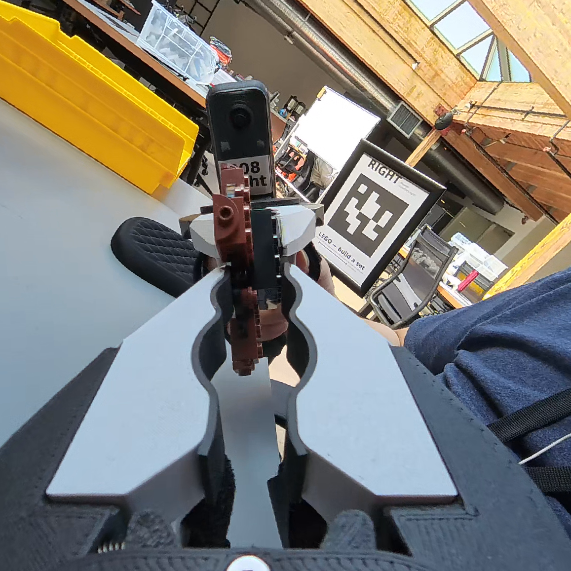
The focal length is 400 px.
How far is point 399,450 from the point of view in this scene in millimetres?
71

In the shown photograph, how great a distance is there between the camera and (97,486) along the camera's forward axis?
0.06 metres

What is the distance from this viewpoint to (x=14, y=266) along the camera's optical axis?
29.6cm

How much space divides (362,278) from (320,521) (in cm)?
79.0

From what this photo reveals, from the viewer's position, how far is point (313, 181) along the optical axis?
14.978ft

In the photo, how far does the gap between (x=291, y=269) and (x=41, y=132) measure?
562mm

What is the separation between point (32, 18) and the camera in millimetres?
595

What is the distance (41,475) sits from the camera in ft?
0.20

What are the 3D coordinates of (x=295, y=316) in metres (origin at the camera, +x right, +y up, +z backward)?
(0.002, -0.009, -0.106)

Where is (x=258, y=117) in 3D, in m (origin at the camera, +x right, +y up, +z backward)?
(-0.021, 0.118, -0.289)

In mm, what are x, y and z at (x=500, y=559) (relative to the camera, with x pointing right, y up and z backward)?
(30, -39, -56)

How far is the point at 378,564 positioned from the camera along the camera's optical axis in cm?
5.1

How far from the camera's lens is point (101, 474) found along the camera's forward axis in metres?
0.06

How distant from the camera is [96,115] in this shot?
55.1cm

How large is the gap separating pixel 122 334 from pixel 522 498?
30.6 centimetres
